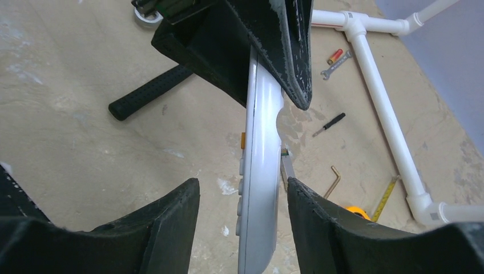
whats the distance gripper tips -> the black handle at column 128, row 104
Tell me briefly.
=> About 16.2 centimeters from the black handle at column 128, row 104.
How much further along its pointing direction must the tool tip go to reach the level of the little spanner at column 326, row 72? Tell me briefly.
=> Still 28.2 centimeters.
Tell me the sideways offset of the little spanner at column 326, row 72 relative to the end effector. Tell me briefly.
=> Roughly 13.6 centimeters to the right.
